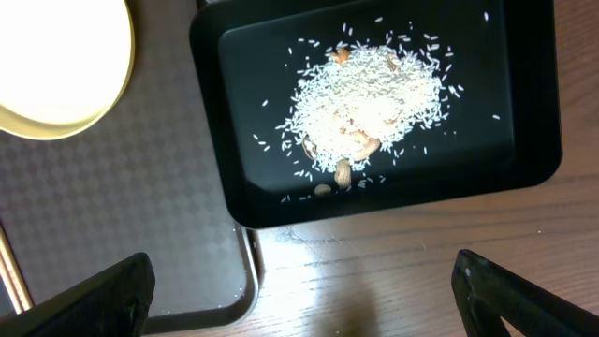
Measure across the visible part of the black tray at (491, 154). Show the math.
Physical span ≈ 28.0 cm
Opposite edges: (207, 116), (557, 96)
Span in pixels = sqrt((557 - 207)^2 + (116 - 96)^2) = 351 px
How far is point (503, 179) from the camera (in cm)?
26.5
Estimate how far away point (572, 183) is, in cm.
27.3
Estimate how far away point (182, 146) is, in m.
0.29
